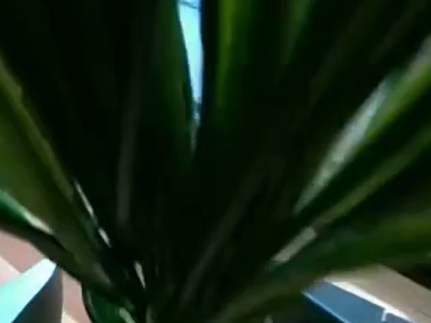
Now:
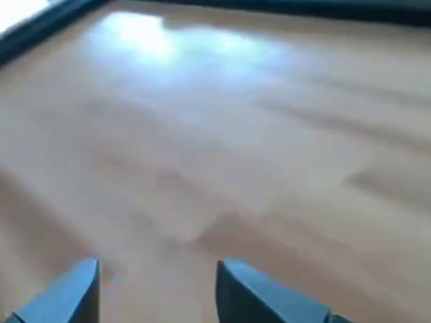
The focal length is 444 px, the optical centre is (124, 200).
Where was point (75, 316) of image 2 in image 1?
on the gripper
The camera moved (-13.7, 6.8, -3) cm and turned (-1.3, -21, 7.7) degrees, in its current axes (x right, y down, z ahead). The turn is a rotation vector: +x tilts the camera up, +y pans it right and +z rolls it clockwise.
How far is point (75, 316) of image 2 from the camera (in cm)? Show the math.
Match in image 1: it moves with the camera, so can't triangulate
Depth ≈ 7.3 cm
